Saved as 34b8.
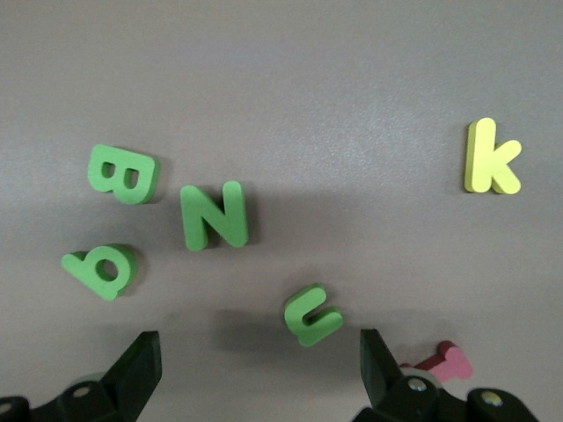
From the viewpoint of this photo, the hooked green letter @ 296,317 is 163 millimetres away.
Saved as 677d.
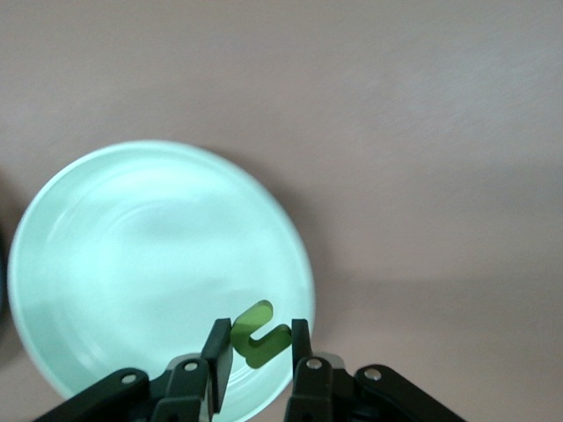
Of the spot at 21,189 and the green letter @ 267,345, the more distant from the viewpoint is the spot at 21,189.
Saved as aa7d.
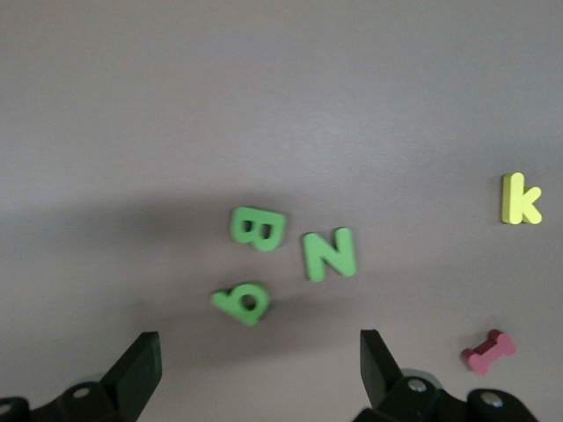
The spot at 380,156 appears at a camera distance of 219 millimetres.
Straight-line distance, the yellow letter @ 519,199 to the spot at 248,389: 218 millimetres.
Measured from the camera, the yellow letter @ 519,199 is 218 millimetres away.
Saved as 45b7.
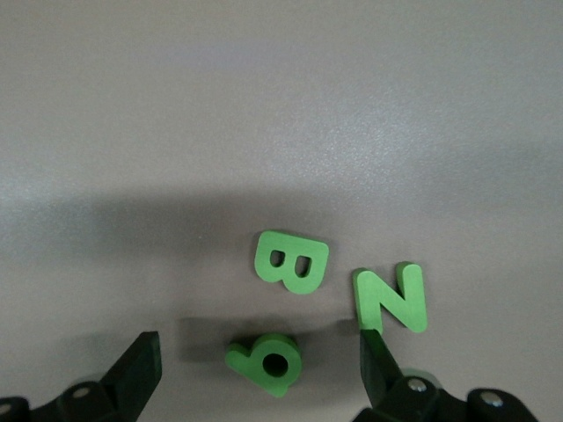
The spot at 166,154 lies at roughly 152 millimetres from the camera.
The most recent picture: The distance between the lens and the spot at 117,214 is 154 millimetres.
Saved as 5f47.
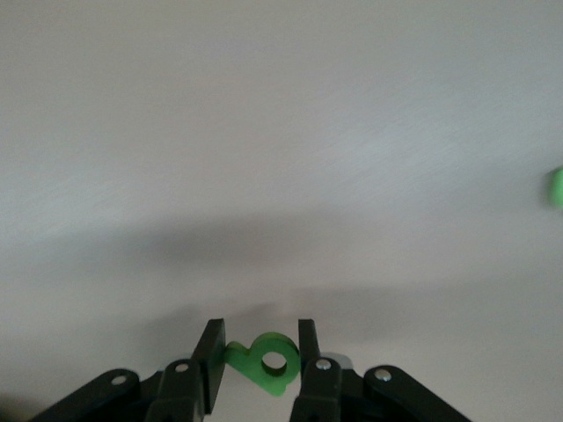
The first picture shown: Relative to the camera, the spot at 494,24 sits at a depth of 154 millimetres.
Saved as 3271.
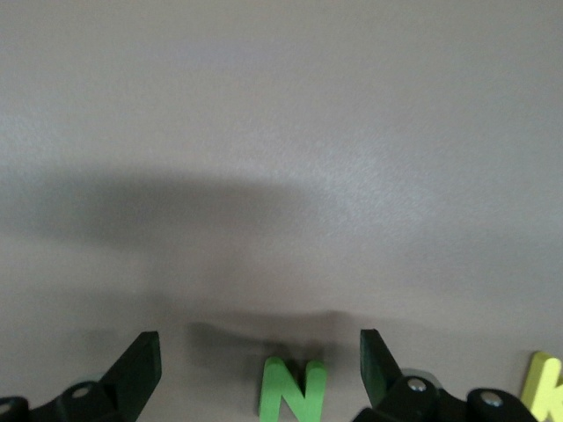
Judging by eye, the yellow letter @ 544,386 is 168 millimetres from the camera.
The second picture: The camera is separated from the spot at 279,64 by 215 millimetres.
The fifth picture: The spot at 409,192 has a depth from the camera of 206 millimetres.
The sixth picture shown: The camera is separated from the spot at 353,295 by 169 millimetres.
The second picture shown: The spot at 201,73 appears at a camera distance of 221 millimetres.
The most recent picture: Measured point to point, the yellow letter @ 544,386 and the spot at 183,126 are 218 millimetres apart.
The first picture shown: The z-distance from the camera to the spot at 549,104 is 156 millimetres.
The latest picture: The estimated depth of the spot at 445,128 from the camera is 168 millimetres.
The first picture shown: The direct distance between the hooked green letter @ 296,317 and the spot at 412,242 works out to 67 millimetres.
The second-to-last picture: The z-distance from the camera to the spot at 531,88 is 199 millimetres.
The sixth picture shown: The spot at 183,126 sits 160 millimetres from the camera.
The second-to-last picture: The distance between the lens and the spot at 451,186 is 204 millimetres.
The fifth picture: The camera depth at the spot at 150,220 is 216 millimetres.
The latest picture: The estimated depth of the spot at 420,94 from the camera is 166 millimetres.
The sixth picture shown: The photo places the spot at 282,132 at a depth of 163 millimetres.
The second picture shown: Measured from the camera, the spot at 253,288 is 233 millimetres away.
